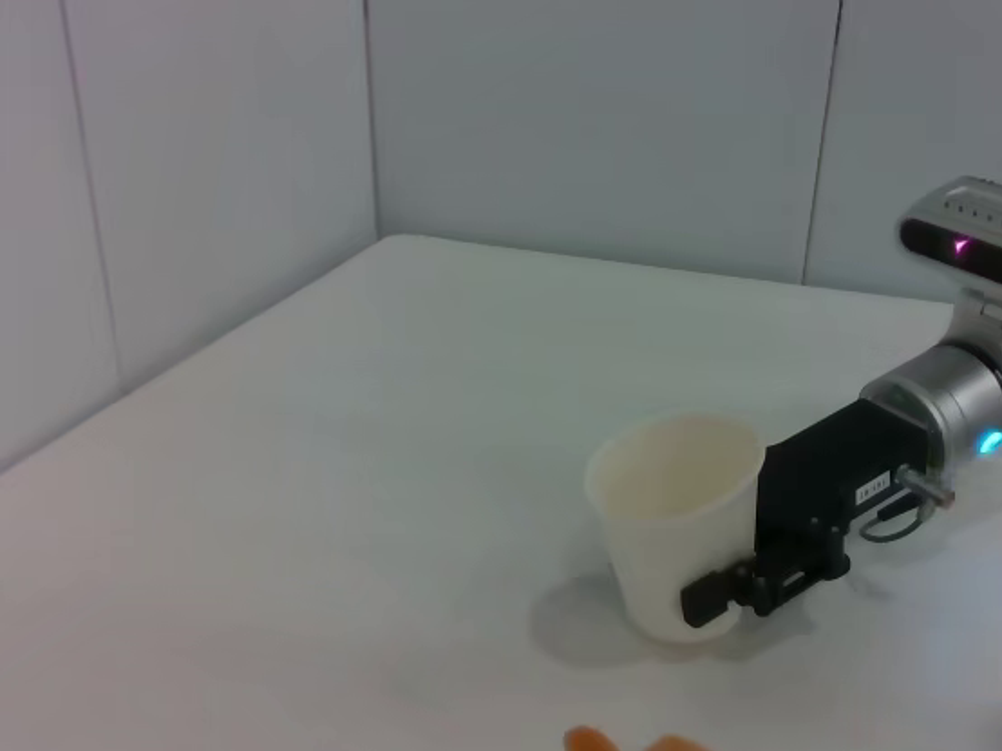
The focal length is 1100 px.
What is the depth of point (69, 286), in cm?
62.2
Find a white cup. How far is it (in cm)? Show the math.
Pixel: (673, 482)
Edge pixels: (654, 638), (681, 415)
Apparent size = √((681 - 654)² + (638 - 415)²) = 225 px
Actual size ≈ 9.8 cm
Depth = focal length × actual size / apparent size = 1100 × 9.8 / 225 = 47.9 cm
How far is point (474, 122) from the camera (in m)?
0.948
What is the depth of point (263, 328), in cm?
79.2
